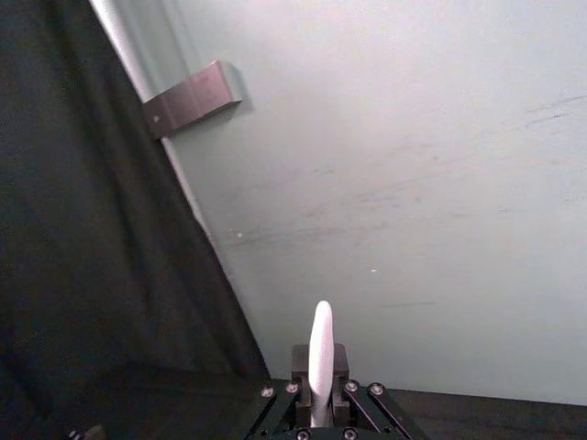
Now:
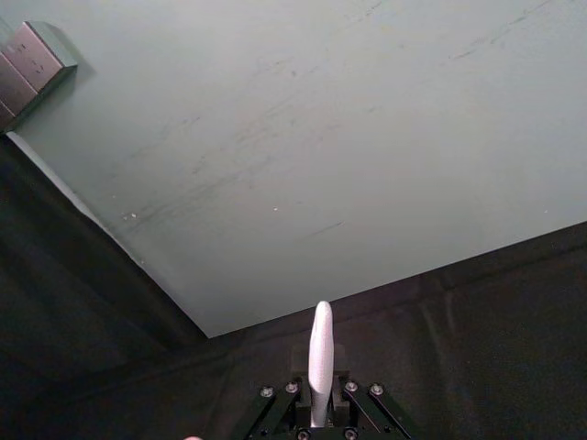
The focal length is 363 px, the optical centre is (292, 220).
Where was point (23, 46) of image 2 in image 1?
[206, 78]
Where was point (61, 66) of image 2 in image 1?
[230, 100]
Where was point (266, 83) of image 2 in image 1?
[405, 160]
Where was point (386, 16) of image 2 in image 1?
[546, 132]
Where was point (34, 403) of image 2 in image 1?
[112, 374]
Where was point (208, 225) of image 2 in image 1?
[304, 264]
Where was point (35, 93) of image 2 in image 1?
[200, 115]
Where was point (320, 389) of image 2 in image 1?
moved
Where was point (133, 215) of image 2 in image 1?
[239, 235]
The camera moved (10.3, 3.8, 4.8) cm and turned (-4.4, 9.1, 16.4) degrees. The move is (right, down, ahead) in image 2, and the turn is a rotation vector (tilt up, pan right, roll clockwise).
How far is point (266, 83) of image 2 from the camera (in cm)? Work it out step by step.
Match in image 1: (405, 160)
Lens distortion: small
With the camera's turn undone = (405, 160) rotated by (4.4, -9.1, -16.4) degrees = (322, 112)
Disparity in x = 322 - 266 = 56 px
Pixels from centre = 322 - 292 = 30 px
Depth = (focal length × move right - pixels from centre × move ahead) / disparity = (363 × 10.3 - 30 × 4.8) / 56 = (3738.9 - 144) / 56 = 3594.9 / 56 = 64.2 cm
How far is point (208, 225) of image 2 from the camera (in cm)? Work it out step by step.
Match in image 1: (304, 264)
Lens distortion: small
With the camera's turn undone = (304, 264) rotated by (4.4, -9.1, -16.4) degrees = (255, 239)
Disparity in x = 255 - 208 = 47 px
Pixels from centre = 255 - 292 = -37 px
Depth = (focal length × move right - pixels from centre × move ahead) / disparity = (363 × 10.3 - (-37) × 4.8) / 47 = (3738.9 - (-177.6)) / 47 = 3916.5 / 47 = 83.3 cm
